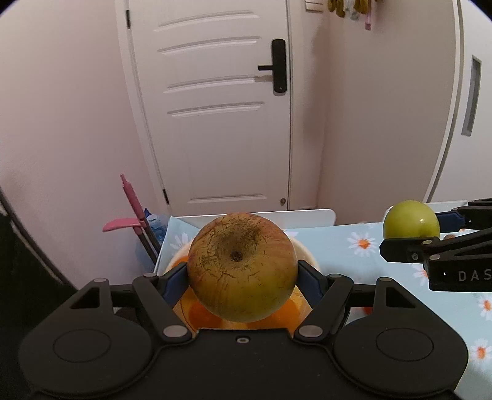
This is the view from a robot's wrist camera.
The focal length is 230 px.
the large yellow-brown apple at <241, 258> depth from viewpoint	4.9 in
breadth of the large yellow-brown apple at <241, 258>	2.5 in
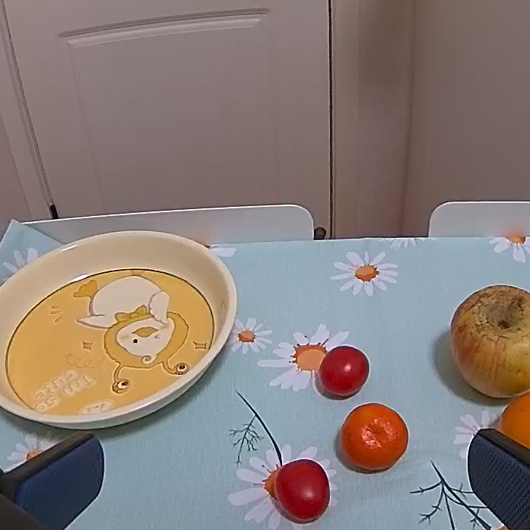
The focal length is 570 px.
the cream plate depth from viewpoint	16.5 in
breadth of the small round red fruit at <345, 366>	1.3 in
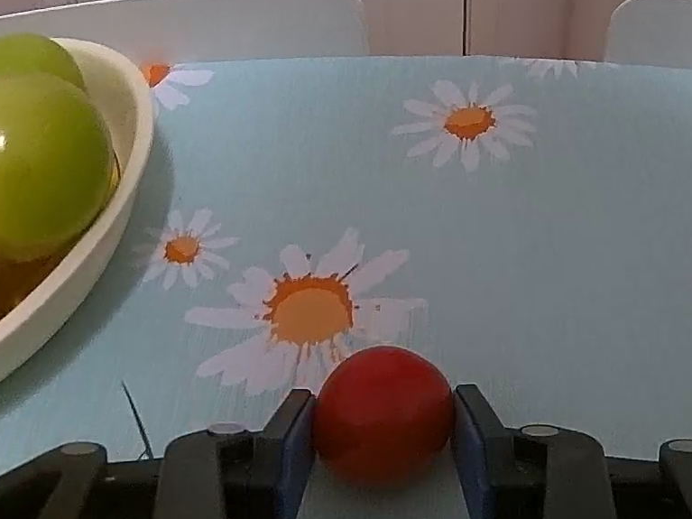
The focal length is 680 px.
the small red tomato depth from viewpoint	5.4 in
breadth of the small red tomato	1.2 in
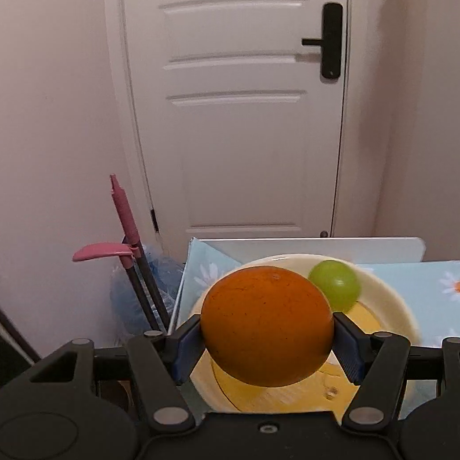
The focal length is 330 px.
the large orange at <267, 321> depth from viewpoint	4.7 in
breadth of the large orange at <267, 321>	2.1 in
